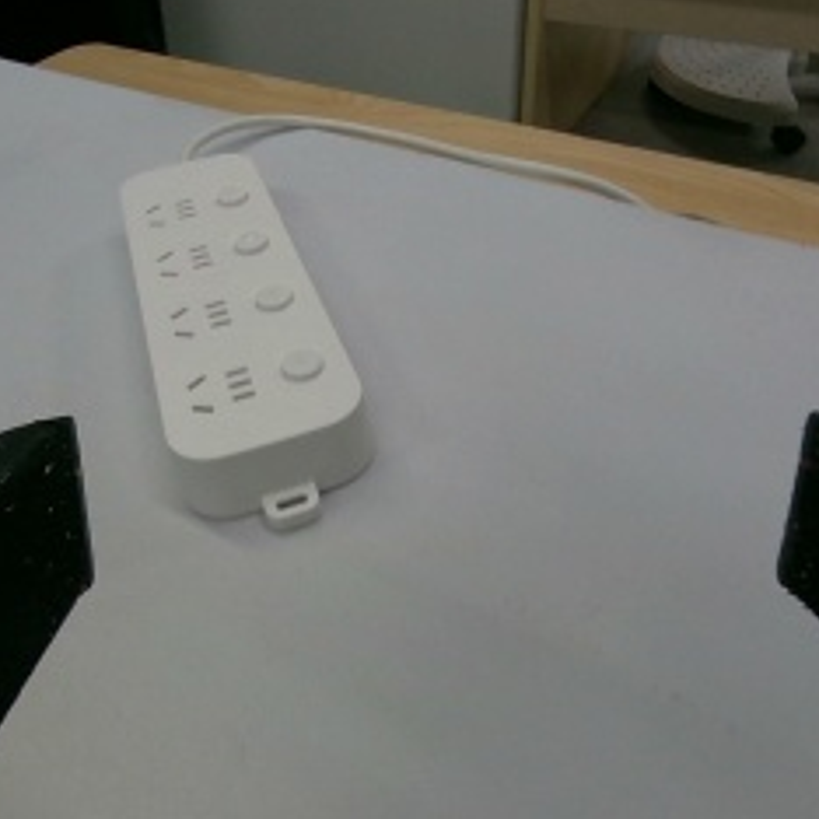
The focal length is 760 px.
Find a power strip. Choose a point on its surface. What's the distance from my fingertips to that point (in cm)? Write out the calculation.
Where the fingertips would meet: pixel (422, 442), depth ≈ 11.2 cm
Power strip: pixel (267, 439), depth ≈ 24.1 cm
Ahead = object depth − fingertip depth = 24.1 − 11.2 = 12.9 cm
Right of the fingertips ≈ -3.9 cm
Down from the fingertips ≈ 0.6 cm
Total distance = √(ahead² + right² + down²) = √(12.9² + (-3.9)² + 0.6²) = 13.5 cm
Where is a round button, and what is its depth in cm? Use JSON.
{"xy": [306, 358], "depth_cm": 26.4}
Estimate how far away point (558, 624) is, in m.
0.221
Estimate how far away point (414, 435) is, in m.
0.279
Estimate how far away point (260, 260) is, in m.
0.313
